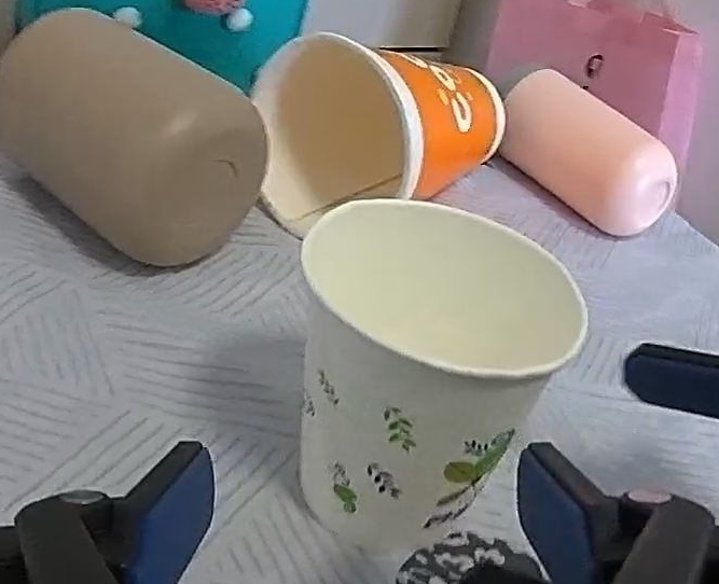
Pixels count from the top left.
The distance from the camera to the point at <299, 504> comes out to 23 cm.
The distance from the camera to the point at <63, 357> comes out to 25 cm.
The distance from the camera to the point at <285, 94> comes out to 35 cm.
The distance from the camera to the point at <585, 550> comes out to 11 cm.
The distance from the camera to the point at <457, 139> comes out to 37 cm.
